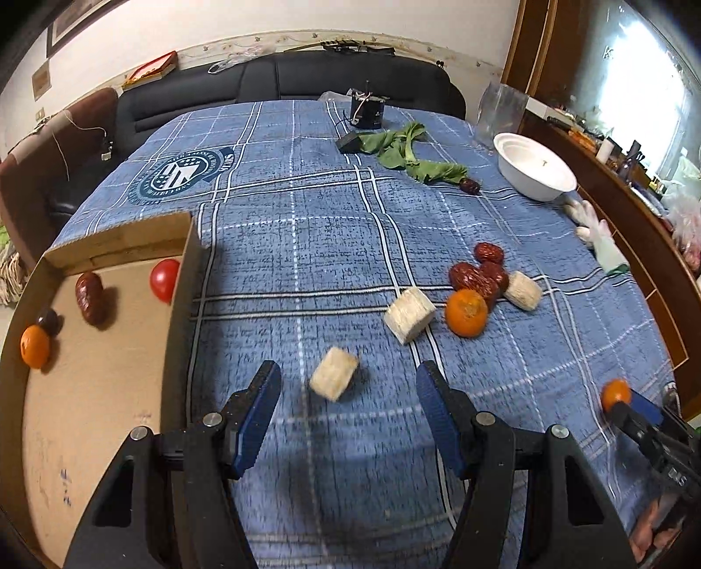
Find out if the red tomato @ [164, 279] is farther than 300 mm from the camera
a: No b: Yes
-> a
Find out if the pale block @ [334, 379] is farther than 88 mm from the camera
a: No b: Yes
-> b
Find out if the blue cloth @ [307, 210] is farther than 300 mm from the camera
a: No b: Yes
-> a
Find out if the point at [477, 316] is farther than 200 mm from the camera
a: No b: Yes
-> a
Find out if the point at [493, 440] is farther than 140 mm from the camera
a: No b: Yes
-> a
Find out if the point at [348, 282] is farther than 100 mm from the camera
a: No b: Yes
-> b
